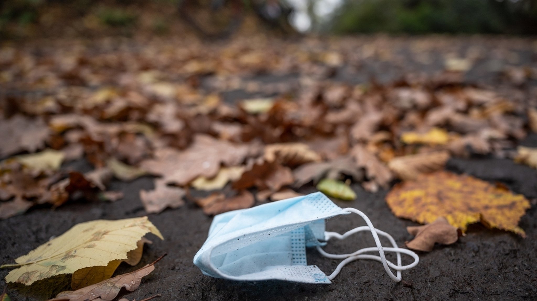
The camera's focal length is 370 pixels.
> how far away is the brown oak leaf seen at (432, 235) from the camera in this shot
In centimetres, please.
The depth is 28.8 cm.
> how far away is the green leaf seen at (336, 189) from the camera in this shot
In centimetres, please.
The depth is 37.0 cm.
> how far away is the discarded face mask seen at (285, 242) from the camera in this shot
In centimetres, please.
The depth is 27.6 cm.
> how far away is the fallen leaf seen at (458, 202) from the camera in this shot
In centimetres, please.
The depth is 32.8 cm.
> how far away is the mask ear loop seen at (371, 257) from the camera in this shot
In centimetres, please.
The depth is 27.8 cm.
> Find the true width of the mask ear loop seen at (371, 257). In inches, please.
Just about 2.7 in.
